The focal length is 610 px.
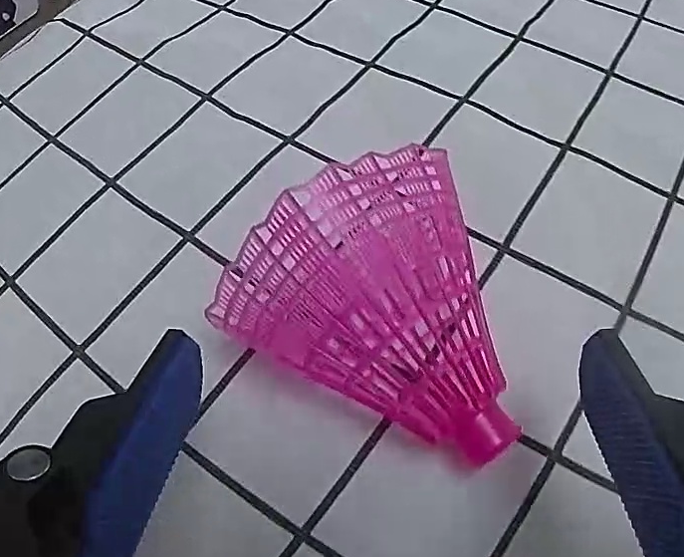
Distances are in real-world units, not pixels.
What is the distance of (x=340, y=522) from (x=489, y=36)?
0.19 meters

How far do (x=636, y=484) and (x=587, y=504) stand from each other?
4.9 cm

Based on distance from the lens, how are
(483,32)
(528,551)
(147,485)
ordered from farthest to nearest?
(483,32) → (528,551) → (147,485)

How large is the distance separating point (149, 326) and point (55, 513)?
0.317 ft

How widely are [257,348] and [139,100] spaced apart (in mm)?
120

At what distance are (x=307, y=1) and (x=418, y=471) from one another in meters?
0.20

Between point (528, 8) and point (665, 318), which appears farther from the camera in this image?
point (528, 8)

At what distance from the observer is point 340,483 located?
0.458 ft

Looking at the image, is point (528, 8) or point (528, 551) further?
point (528, 8)

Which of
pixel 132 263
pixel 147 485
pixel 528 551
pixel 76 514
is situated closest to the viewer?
pixel 76 514

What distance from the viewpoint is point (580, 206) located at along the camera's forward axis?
0.18 m

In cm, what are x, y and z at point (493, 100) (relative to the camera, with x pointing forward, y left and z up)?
(20.4, -5.3, 6.2)

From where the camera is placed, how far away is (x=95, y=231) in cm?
18.4

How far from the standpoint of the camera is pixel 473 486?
0.14 meters

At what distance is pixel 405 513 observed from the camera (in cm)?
13.4

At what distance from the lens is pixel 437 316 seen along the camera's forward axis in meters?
0.14

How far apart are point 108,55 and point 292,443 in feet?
0.59

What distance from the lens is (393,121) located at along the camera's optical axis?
0.661ft

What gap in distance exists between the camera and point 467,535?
0.13m

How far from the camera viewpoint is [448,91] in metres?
0.21

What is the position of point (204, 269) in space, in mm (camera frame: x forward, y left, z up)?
(174, 40, 2)

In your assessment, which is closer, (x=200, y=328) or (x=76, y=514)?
(x=76, y=514)

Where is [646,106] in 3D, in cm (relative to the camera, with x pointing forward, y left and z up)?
(19.7, -11.1, 6.0)
